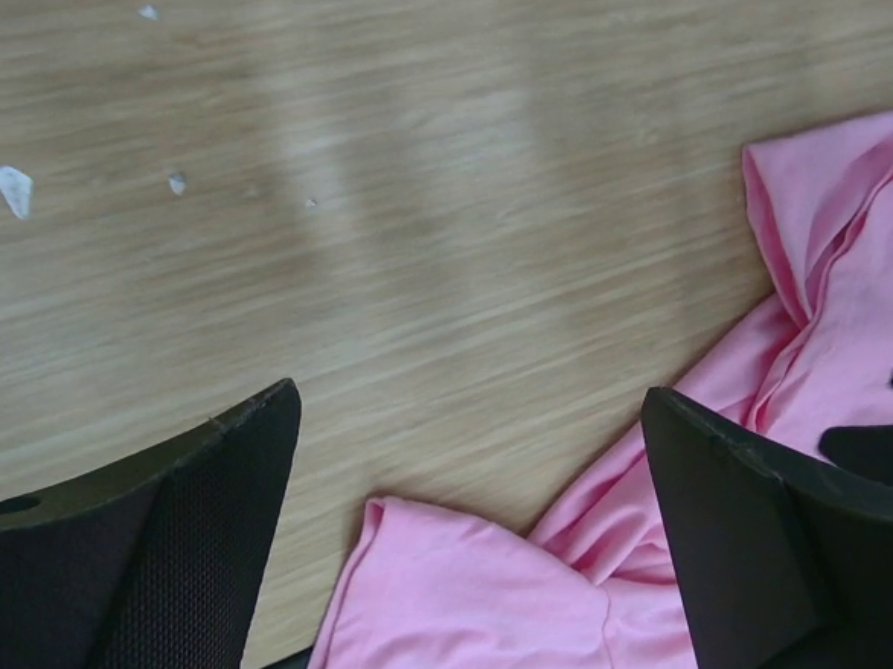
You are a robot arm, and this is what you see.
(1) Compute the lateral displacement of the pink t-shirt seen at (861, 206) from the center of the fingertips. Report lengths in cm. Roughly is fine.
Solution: 20 right
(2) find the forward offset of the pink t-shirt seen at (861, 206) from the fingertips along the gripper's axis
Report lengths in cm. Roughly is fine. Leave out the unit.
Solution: 16
